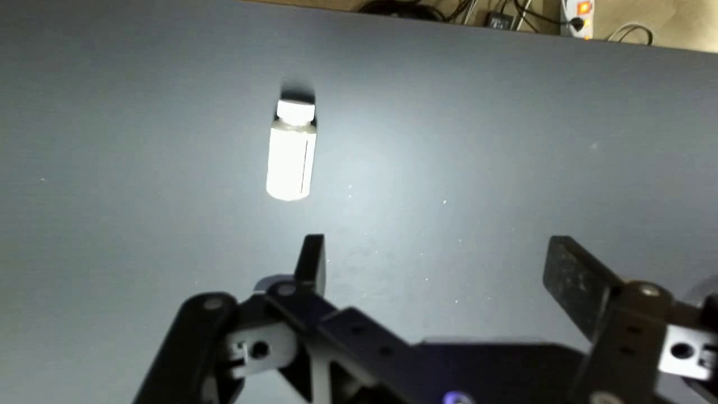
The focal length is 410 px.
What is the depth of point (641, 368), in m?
0.079
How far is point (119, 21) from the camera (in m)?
0.445
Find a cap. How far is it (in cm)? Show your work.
Position in the image: (295, 111)
Edge pixels: (277, 110), (314, 114)
Apparent span = sqrt((314 - 277)**2 + (114 - 110)**2) = 37 px
Physical span ~ 4.1 cm
Depth = focal length * physical span / apparent span = 410 * 4.1 / 37 = 45.4 cm
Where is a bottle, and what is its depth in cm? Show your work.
Position in the image: (293, 133)
Edge pixels: (287, 200), (296, 100)
Apparent span = sqrt((296 - 287)**2 + (200 - 100)**2) = 100 px
Physical span ~ 11.3 cm
Depth = focal length * physical span / apparent span = 410 * 11.3 / 100 = 46.3 cm
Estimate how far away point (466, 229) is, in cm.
54.3
